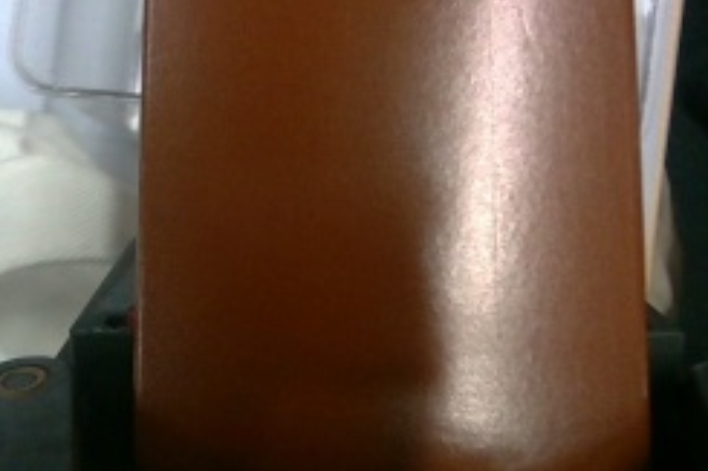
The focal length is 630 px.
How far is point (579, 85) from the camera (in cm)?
6.9
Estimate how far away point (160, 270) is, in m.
0.07
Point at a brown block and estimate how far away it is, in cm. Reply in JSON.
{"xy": [385, 238], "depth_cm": 6.8}
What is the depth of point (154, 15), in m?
0.07
